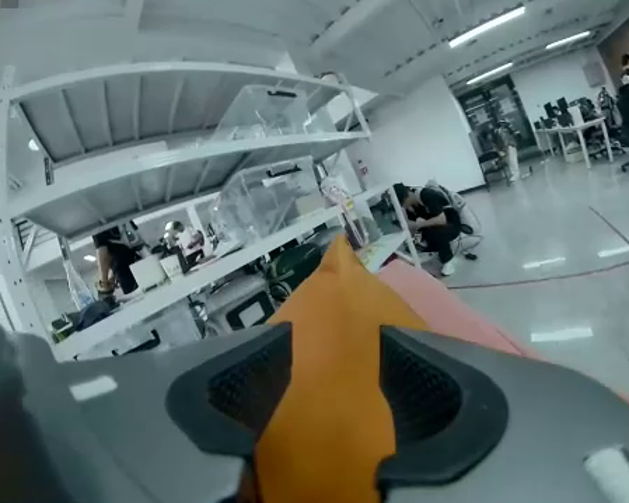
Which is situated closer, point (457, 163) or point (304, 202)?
point (304, 202)

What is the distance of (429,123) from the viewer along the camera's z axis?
3469 millimetres

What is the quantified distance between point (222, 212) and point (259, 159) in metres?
0.326

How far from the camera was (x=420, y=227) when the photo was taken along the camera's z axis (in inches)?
70.36

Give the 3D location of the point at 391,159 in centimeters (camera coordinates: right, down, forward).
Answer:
(172.9, -206.1, 422.6)

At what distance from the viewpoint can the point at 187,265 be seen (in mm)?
769

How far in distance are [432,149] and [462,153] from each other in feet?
2.153

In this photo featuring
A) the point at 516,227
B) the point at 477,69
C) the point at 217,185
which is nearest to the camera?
the point at 217,185

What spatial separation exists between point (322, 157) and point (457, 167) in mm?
3579

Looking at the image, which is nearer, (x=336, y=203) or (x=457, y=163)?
(x=336, y=203)

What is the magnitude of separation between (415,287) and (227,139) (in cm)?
116.3

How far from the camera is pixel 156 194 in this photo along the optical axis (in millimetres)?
876

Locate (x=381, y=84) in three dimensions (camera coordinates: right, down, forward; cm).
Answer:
(115.4, -292.3, 288.5)

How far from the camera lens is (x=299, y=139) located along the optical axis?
37.20 inches

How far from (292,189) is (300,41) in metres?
2.062

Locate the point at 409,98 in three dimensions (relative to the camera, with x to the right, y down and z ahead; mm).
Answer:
(2005, -3214, 3468)

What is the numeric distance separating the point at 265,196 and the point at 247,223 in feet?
0.440

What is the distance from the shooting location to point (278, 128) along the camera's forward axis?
0.926m

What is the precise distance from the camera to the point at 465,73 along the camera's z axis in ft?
10.095

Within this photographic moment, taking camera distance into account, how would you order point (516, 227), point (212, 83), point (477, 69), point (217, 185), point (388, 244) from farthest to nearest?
point (477, 69)
point (516, 227)
point (388, 244)
point (217, 185)
point (212, 83)

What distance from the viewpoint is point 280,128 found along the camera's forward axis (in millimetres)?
932

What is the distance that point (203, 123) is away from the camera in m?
1.114

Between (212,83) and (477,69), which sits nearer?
(212,83)
